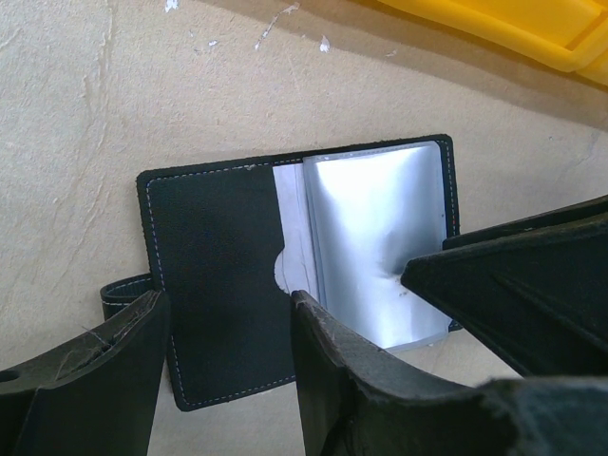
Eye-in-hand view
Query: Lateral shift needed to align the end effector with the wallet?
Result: Left by 0.5 centimeters
